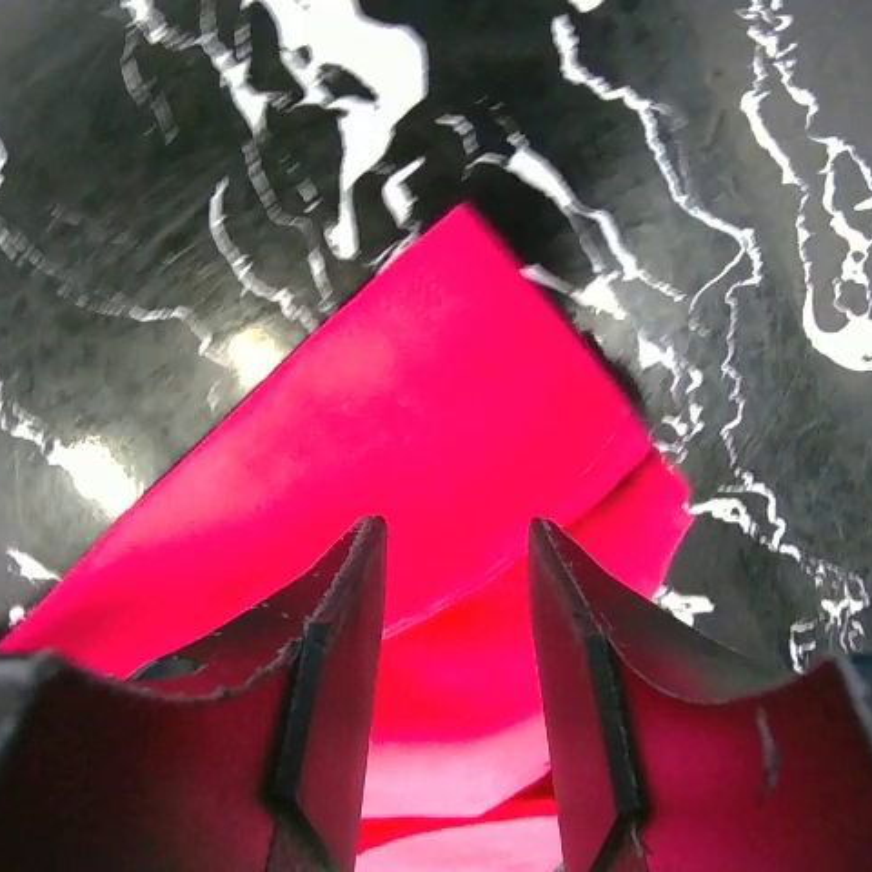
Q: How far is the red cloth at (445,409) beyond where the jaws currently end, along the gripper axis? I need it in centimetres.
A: 4.1 centimetres
